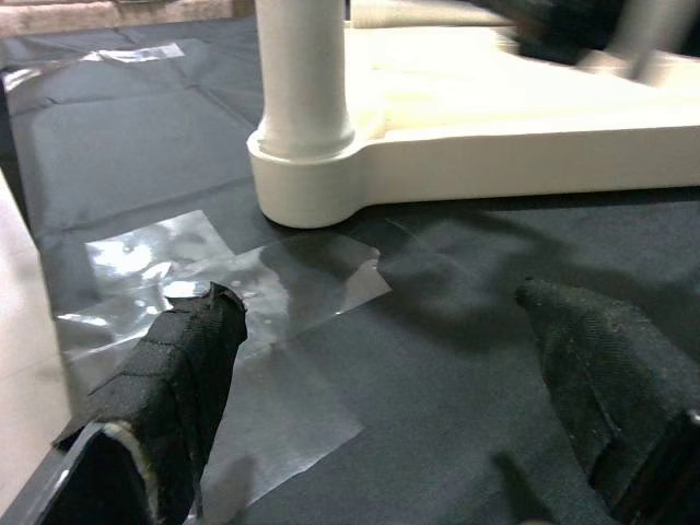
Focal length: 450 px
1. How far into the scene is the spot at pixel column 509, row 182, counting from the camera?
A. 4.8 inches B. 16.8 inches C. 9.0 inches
C
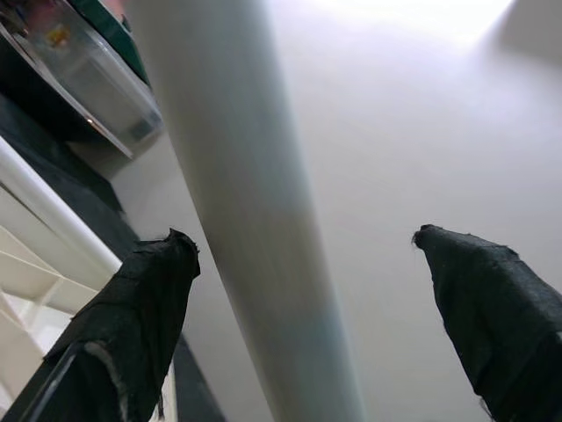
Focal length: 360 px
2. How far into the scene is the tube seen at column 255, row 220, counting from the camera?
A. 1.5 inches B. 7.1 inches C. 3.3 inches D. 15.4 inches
C
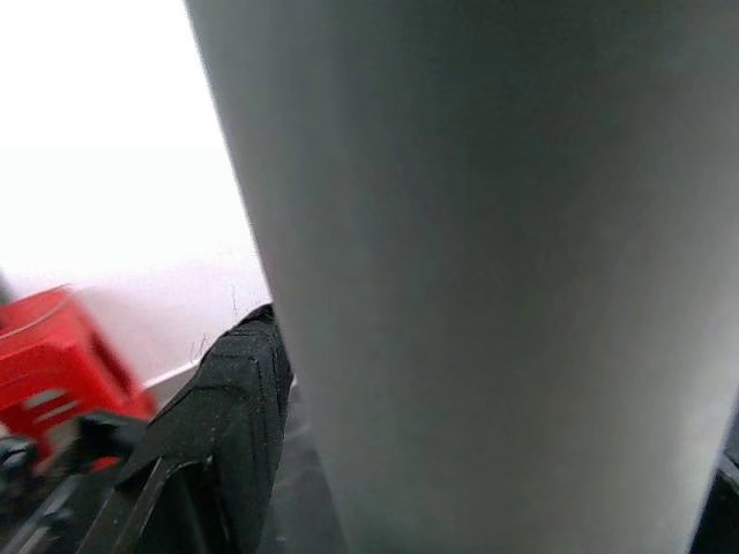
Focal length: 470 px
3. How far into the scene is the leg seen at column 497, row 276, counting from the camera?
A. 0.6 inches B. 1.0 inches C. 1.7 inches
C
